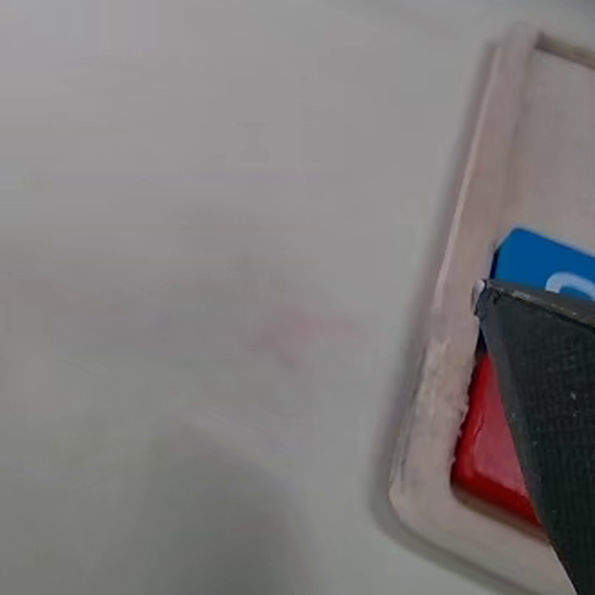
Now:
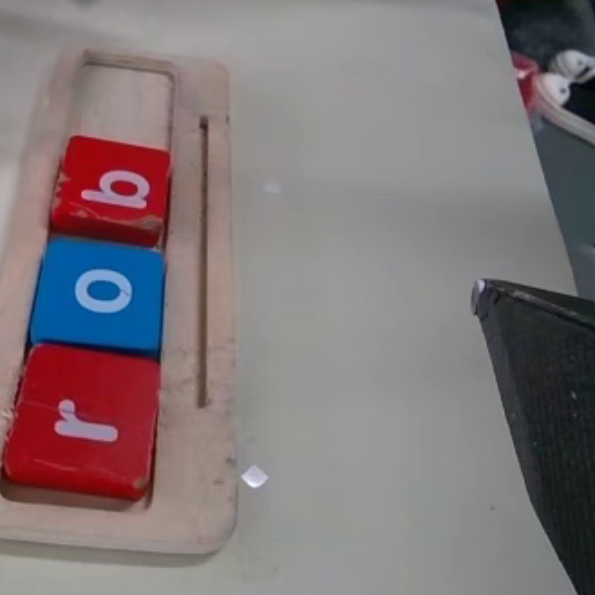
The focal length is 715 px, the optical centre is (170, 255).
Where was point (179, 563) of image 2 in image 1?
out of view
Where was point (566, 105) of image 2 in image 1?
out of view
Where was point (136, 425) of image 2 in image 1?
out of view
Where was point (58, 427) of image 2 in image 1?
hidden
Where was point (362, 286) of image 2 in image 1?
out of view
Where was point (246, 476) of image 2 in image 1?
out of view
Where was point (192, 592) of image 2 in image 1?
out of view
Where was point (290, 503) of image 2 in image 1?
out of view
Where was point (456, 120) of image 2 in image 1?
out of view
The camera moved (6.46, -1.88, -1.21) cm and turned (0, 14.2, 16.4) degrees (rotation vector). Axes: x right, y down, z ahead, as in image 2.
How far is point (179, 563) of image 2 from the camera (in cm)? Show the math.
Match in image 1: out of view, so can't triangulate
Estimated depth ≈ 15.2 cm
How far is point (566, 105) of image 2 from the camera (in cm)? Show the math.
Match in image 1: out of view, so can't triangulate
Estimated depth ≈ 141.0 cm
